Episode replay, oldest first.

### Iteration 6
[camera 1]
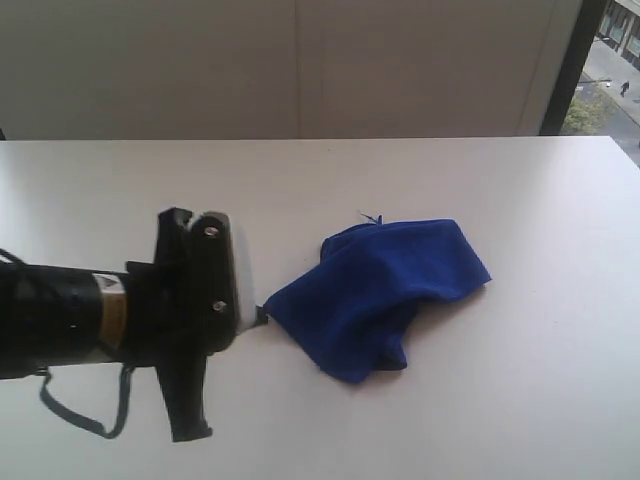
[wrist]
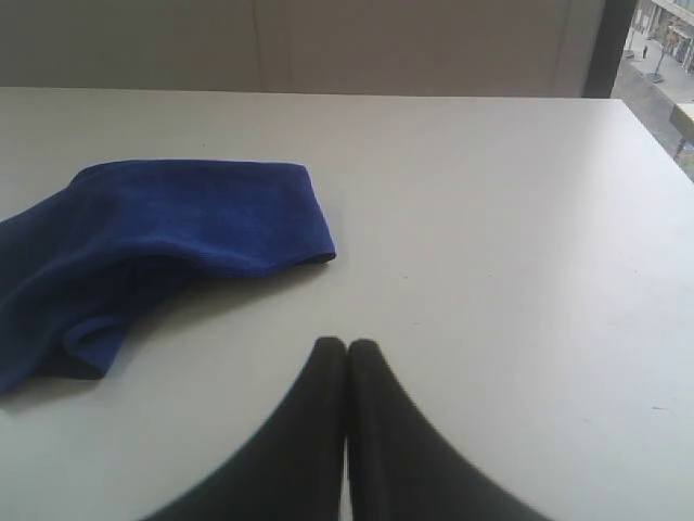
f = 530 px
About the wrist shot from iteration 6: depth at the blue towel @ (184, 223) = 37.7 centimetres
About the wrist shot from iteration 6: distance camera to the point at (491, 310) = 36.2 centimetres

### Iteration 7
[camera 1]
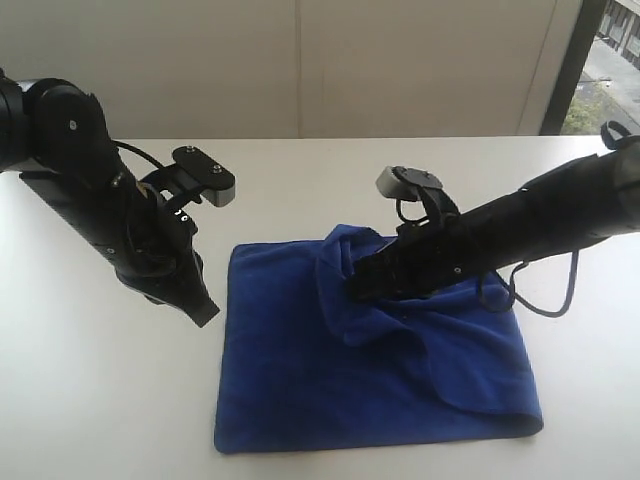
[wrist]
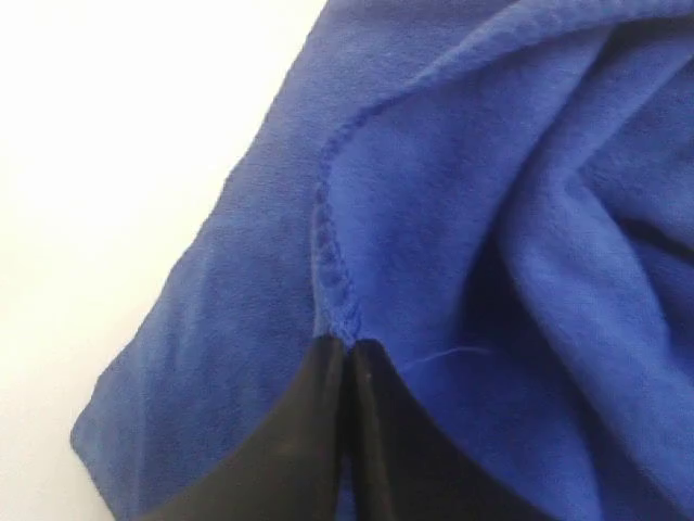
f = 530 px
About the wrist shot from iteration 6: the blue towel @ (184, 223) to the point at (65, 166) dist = 24.1 centimetres
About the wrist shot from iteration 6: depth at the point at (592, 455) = 27.5 centimetres

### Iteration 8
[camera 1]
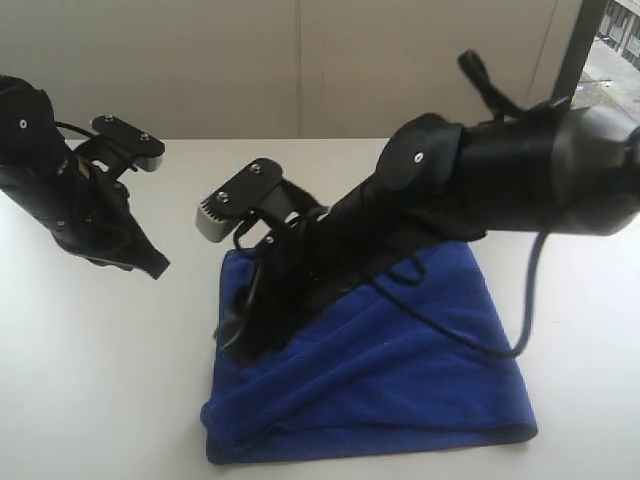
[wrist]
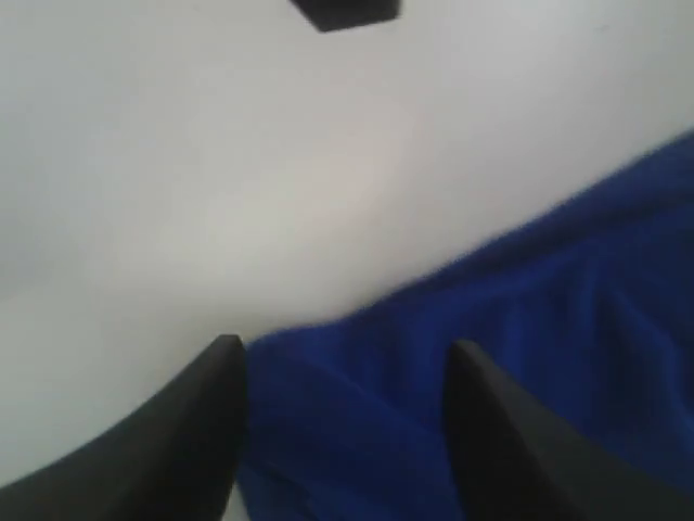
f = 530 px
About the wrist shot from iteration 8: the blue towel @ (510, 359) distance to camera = 23.8 centimetres
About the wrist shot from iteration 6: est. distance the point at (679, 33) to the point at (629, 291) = 265.5 centimetres
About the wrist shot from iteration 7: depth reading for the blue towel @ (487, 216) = 17.4 centimetres
